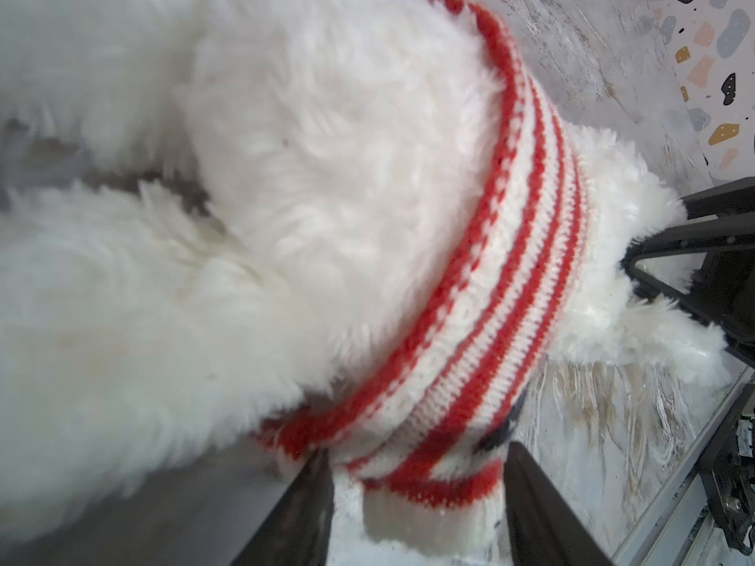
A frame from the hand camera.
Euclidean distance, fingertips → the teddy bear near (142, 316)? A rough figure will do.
71 mm
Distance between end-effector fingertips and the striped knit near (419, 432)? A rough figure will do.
16 mm
